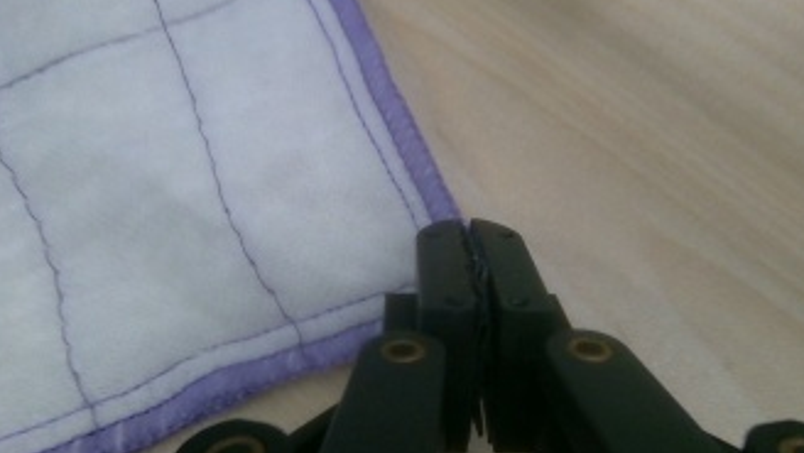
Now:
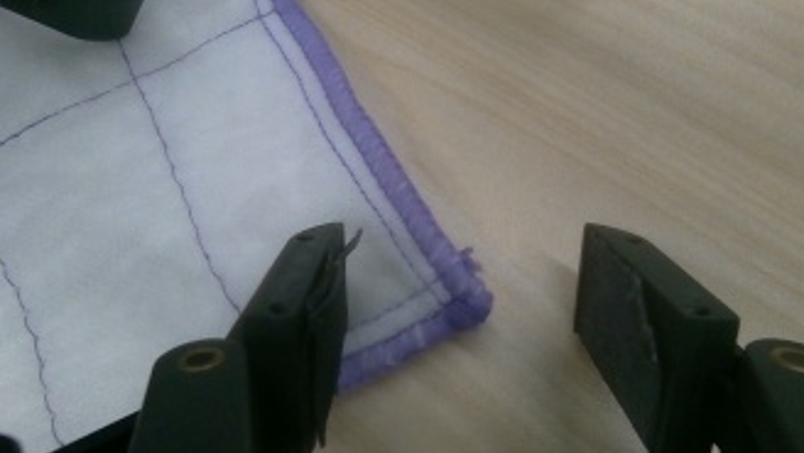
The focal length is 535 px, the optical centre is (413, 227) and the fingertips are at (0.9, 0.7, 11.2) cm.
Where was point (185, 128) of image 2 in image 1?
[214, 84]
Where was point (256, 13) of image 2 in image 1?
out of view
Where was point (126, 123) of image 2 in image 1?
[154, 71]
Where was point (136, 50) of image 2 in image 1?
out of view
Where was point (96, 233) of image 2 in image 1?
[119, 176]
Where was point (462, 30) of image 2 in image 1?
[495, 7]
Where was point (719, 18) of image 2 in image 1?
[749, 17]
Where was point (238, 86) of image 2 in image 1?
[271, 48]
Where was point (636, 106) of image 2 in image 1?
[659, 97]
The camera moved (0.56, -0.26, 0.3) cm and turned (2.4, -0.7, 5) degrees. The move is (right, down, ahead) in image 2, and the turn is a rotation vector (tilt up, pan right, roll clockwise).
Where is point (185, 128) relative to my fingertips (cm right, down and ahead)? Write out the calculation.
Match in image 1: (214, 84)
Lens distortion: small
Corrected for the turn = (214, 84) rotated by (-2.4, 0.7, -5) degrees = (213, 126)
Parallax in x = 213 - 185 = 28 px
Pixels from centre = 213 - 413 = -200 px
Depth = (focal length * move right - pixels from centre * move ahead) / parallax = (535 * 0.56 - (-200) * 0.3) / 28 = (299.6 - (-60)) / 28 = 359.6 / 28 = 12.8 cm
Right of the camera = (x - centre x) * depth / focal length = (185 - 413) * 12.8 / 535 = -5.5 cm
Down from the camera = (y - centre y) * depth / focal length = (128 - 227) * 12.8 / 535 = -2.4 cm
Offset = (right, down, depth) - fingertips = (-5.5, -2.4, 12.8) - (0.9, 0.7, 11.2) = (-6.4, -3.1, 1.6) cm
If I closed now, would that point be between the fingertips? no
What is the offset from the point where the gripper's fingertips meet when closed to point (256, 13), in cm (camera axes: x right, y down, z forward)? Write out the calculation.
Match in image 1: out of view, so can't triangulate
Depth by eye: about 14.6 cm
Right of the camera = (x - centre x) * depth / focal length = (256 - 413) * 14.6 / 535 = -4.3 cm
Down from the camera = (y - centre y) * depth / focal length = (13 - 227) * 14.6 / 535 = -5.8 cm
Offset = (right, down, depth) - fingertips = (-4.3, -5.8, 14.6) - (0.9, 0.7, 11.2) = (-5.2, -6.5, 3.4) cm
If I closed now, would that point be between the fingertips? no
